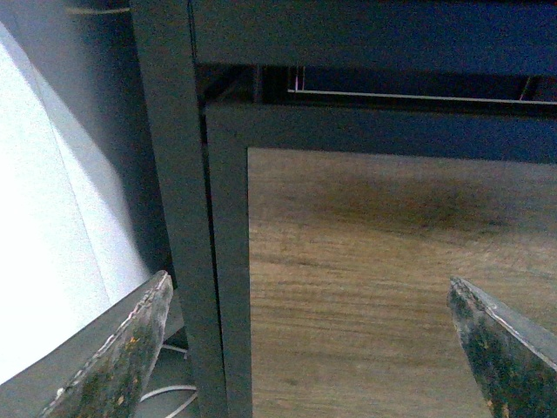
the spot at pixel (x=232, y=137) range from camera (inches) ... 8
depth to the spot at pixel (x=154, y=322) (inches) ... 3
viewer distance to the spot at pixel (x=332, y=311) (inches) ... 12
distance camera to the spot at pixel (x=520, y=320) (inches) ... 3
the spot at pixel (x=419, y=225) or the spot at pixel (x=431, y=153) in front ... spot at pixel (x=431, y=153)
